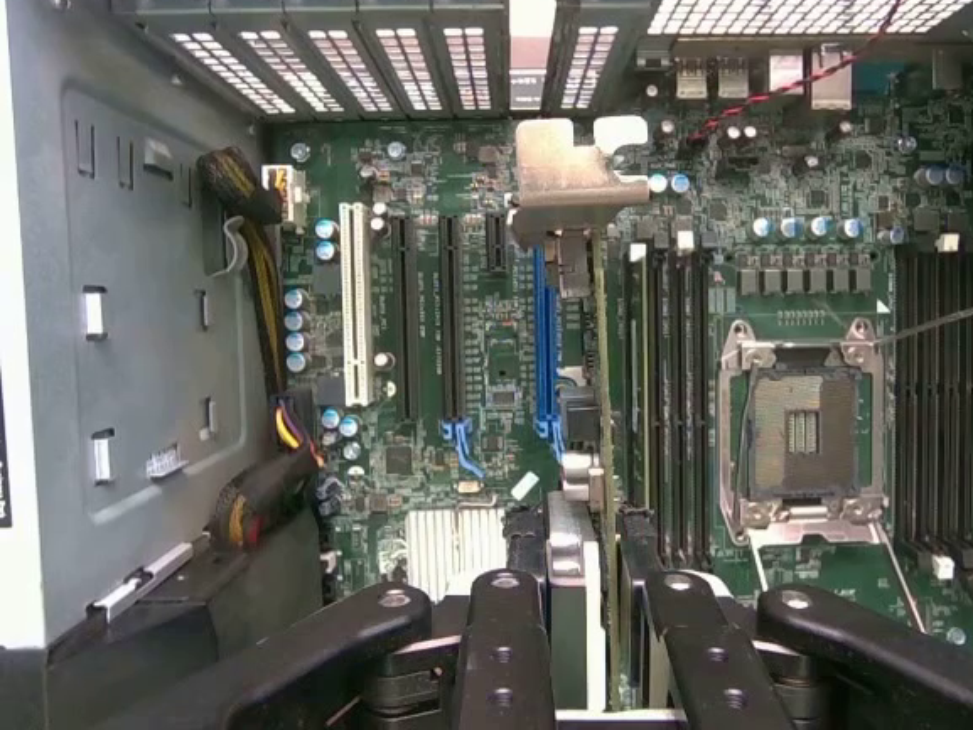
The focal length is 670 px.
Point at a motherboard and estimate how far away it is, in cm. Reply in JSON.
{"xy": [788, 236], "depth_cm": 28.9}
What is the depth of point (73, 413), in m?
0.163
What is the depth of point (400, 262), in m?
0.285
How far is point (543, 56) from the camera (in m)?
0.223
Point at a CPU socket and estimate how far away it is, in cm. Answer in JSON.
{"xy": [800, 400], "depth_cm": 29.7}
